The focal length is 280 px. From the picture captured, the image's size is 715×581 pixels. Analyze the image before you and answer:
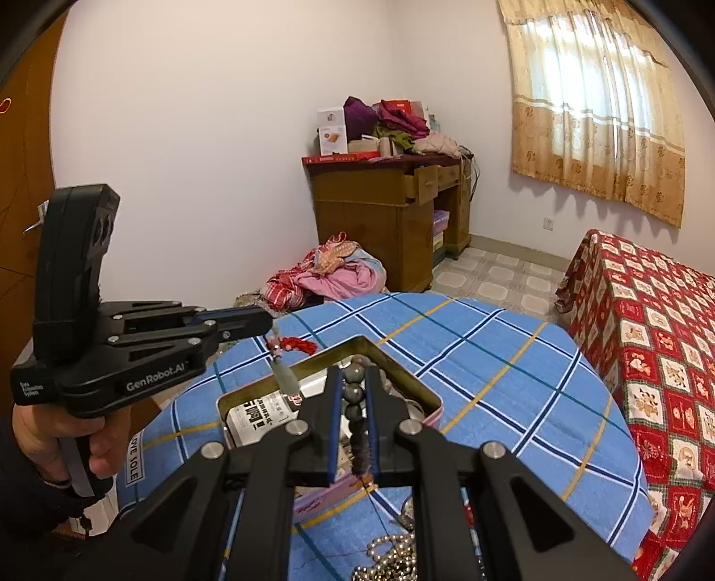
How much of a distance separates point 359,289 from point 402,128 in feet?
3.169

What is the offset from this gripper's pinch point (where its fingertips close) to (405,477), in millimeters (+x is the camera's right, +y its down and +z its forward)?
(15, 13, -63)

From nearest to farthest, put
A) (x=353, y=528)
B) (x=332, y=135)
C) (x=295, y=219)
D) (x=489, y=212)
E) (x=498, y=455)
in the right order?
(x=498, y=455), (x=353, y=528), (x=332, y=135), (x=295, y=219), (x=489, y=212)

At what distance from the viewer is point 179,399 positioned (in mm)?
307

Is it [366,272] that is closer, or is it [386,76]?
[366,272]

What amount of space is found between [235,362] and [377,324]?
22.2 centimetres

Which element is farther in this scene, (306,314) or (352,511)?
(306,314)

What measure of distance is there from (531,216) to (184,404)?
2.293m

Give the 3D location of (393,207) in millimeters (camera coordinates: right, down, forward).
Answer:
(204, -440, 1176)

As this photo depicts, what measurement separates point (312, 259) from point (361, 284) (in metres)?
0.301

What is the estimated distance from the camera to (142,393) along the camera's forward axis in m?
0.096

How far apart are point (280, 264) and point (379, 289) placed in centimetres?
54.7

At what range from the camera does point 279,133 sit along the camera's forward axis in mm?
1141

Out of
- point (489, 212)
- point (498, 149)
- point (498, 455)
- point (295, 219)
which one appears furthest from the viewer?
point (489, 212)

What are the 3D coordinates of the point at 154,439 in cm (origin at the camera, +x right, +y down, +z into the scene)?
(-24.1, 16.7, 24.6)

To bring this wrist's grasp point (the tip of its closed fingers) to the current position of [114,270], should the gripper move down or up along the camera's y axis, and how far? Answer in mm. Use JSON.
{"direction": "up", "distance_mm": 170}

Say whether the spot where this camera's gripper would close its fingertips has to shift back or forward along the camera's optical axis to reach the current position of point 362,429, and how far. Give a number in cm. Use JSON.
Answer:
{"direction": "back", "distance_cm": 1.8}

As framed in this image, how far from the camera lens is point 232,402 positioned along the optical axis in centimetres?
28.2

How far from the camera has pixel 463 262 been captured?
1.928 metres

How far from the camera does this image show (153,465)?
0.214m

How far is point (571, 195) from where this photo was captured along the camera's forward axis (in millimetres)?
1375

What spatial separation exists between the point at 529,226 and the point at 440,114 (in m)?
1.128

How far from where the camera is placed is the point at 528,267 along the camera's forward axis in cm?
178.9

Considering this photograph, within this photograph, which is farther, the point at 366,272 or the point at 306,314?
the point at 366,272

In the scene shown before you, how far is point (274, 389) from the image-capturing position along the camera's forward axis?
1.019 ft

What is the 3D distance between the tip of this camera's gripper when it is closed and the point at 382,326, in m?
0.290

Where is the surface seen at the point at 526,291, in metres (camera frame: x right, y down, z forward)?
(1.159, -0.090, 1.521)
